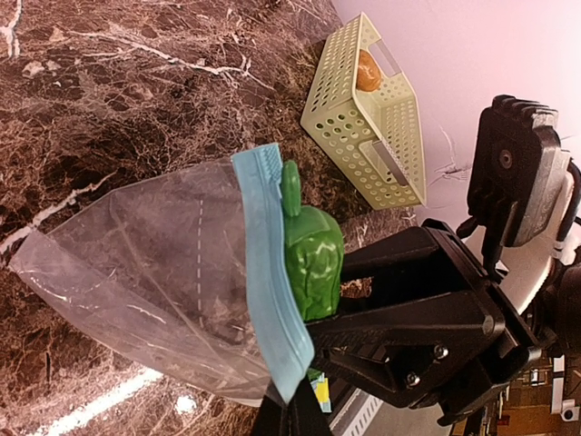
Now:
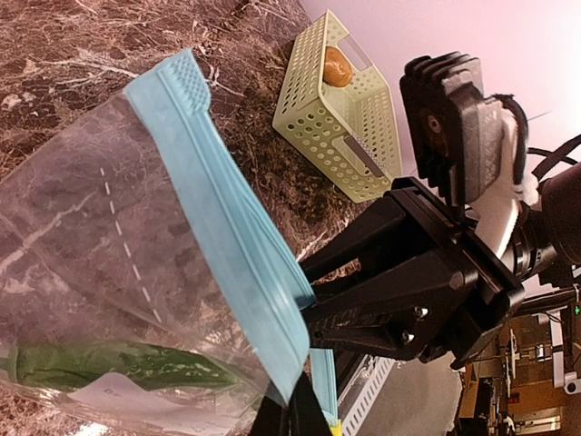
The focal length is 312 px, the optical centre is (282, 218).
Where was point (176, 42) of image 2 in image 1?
[210, 27]
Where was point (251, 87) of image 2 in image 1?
[281, 82]
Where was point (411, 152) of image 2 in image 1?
[436, 165]
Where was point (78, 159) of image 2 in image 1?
[100, 136]
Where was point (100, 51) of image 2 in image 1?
[131, 27]
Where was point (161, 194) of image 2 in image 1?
[183, 181]
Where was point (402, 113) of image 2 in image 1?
[426, 124]
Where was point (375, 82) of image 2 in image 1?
[402, 90]
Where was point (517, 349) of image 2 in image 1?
hidden
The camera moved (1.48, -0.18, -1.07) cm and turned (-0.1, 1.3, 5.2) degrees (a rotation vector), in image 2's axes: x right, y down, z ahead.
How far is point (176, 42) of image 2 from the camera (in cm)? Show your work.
In image 1: (210, 27)
Lens distortion: too large to triangulate
Estimated depth ≈ 29.0 cm
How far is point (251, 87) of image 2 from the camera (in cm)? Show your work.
In image 1: (281, 82)
Lens distortion: too large to triangulate
Estimated depth ≈ 36.4 cm
